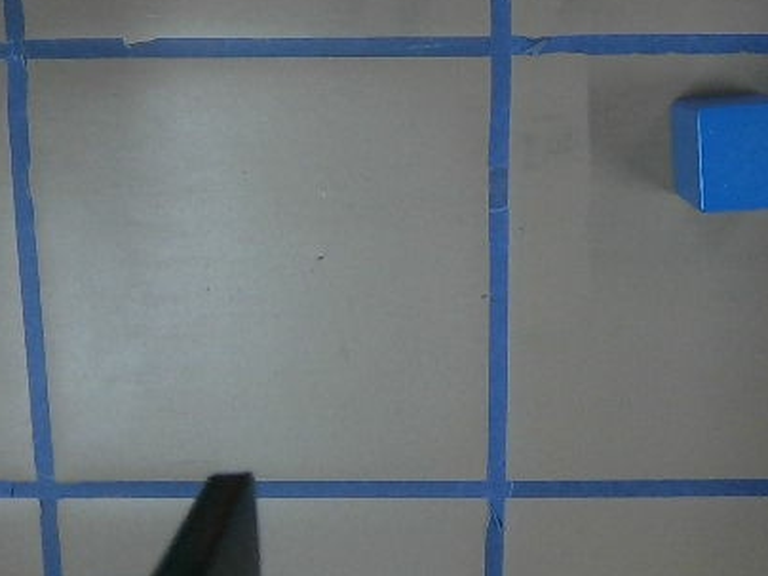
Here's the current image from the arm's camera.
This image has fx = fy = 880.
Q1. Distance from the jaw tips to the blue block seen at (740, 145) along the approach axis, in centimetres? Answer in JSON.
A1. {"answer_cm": 24.9}

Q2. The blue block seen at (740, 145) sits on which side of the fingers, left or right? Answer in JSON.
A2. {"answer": "right"}

